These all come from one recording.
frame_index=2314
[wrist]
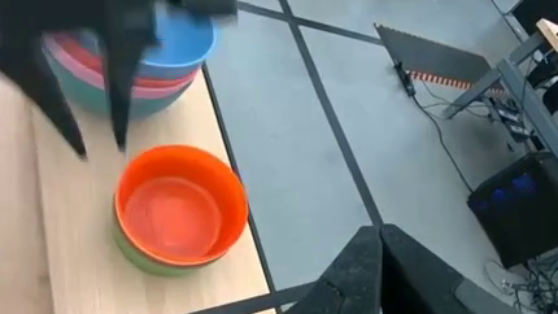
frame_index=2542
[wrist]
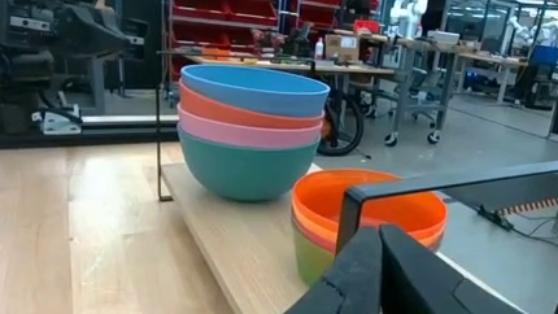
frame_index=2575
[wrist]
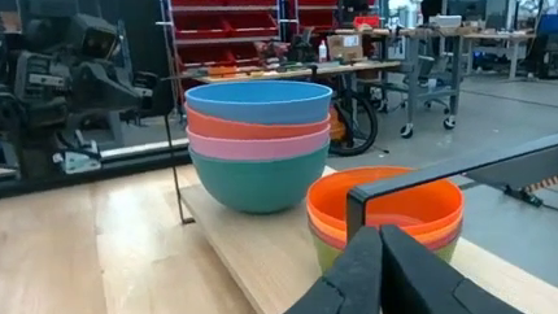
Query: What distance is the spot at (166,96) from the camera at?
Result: 0.68 m.
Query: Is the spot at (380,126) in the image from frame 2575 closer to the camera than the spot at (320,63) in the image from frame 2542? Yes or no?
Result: No.
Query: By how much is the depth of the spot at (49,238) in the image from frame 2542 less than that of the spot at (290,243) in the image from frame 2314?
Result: 1.18 m.
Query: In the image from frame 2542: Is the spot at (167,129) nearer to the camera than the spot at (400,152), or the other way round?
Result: The spot at (167,129).
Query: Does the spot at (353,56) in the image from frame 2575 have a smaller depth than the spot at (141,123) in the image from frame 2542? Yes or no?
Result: No.
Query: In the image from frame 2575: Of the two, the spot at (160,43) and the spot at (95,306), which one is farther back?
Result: The spot at (160,43).
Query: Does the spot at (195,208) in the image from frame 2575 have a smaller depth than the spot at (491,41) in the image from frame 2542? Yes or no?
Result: Yes.
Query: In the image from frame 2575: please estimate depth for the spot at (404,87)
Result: 3.80 m.
